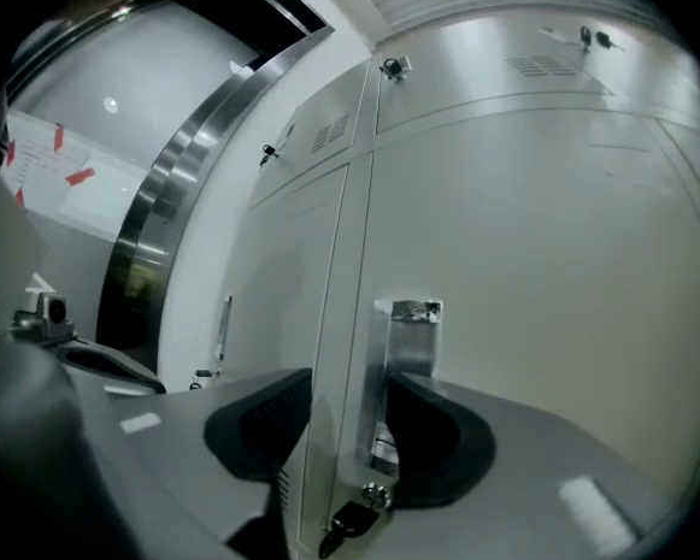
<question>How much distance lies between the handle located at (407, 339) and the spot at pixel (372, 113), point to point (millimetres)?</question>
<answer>258</answer>
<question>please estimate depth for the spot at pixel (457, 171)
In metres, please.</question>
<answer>0.100</answer>
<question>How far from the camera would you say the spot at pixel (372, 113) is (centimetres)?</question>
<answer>18.2</answer>
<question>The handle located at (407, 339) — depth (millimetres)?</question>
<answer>95</answer>
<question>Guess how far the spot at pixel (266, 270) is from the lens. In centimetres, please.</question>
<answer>21.4</answer>
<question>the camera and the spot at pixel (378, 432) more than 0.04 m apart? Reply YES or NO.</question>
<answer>YES</answer>
